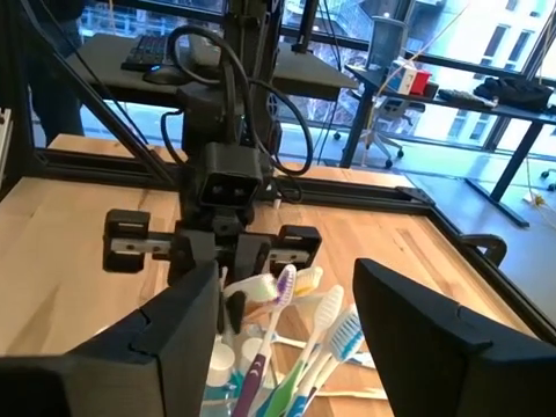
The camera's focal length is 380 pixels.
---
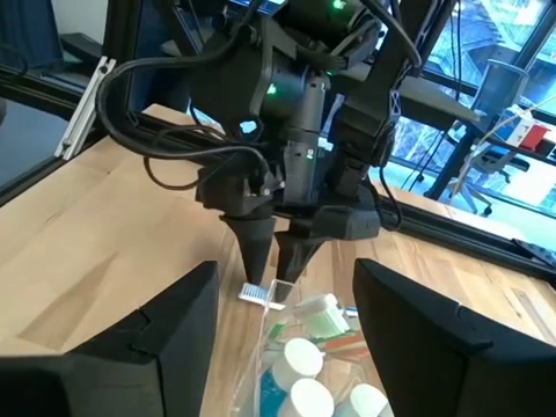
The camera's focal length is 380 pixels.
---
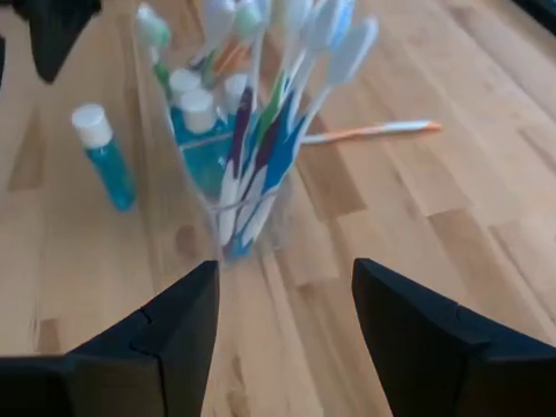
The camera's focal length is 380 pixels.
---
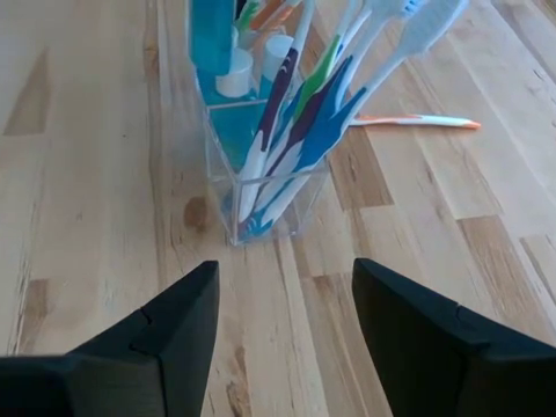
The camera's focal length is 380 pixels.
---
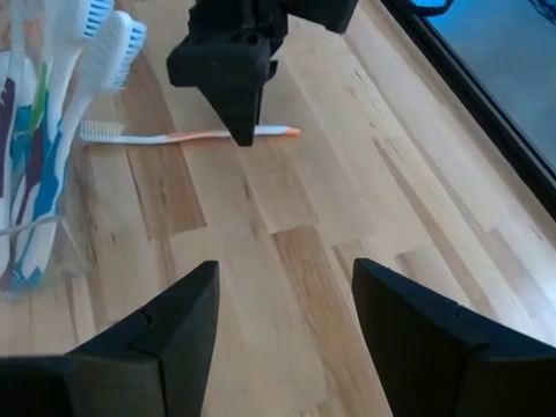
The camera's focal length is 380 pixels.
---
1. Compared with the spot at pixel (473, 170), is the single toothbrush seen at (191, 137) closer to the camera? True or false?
True.
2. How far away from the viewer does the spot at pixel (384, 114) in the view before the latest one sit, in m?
About 0.347 metres.
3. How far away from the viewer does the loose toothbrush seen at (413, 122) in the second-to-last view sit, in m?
About 0.343 metres.
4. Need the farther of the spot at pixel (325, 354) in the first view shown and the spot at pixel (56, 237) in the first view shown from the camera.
The spot at pixel (56, 237) in the first view shown.
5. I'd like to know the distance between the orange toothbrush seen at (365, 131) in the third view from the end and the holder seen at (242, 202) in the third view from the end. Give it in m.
About 0.178 metres.
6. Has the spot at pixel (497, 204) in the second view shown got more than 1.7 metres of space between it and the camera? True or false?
True.
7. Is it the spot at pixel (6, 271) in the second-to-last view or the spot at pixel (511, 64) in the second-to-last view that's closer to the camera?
The spot at pixel (6, 271) in the second-to-last view.
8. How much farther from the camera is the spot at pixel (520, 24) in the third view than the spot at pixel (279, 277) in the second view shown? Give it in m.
0.144 metres.
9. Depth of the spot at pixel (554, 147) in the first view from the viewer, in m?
About 3.827 metres.
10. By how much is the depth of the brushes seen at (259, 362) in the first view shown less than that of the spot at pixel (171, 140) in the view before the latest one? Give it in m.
0.046 metres.
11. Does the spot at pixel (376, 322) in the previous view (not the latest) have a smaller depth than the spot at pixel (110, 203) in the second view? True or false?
True.
